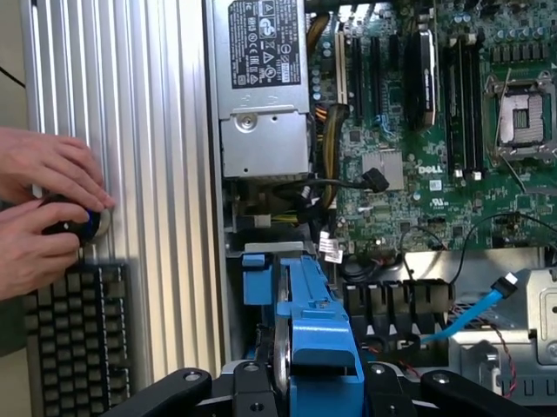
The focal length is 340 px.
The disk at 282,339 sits 113 millimeters from the camera.
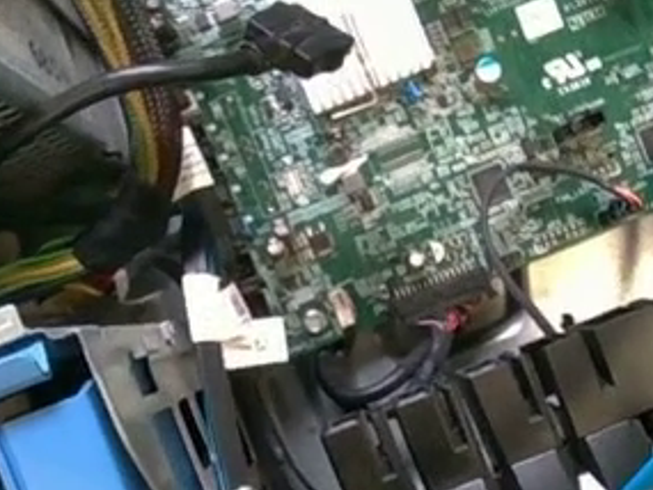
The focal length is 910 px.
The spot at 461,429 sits 232 millimeters from the camera.
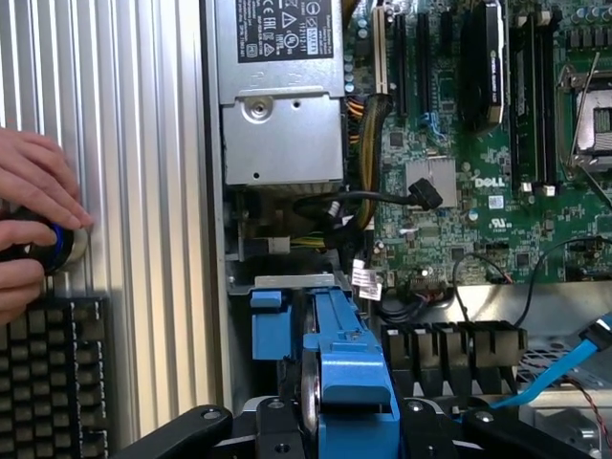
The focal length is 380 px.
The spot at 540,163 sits 326 millimeters from the camera.
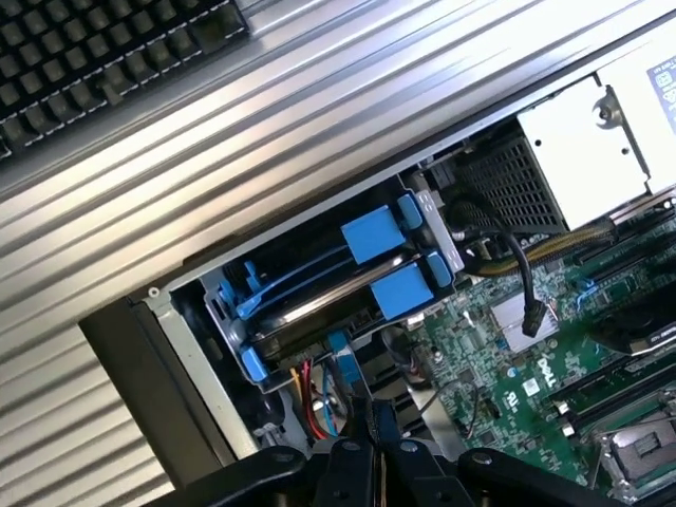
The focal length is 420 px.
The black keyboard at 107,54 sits 314 millimeters from the camera.
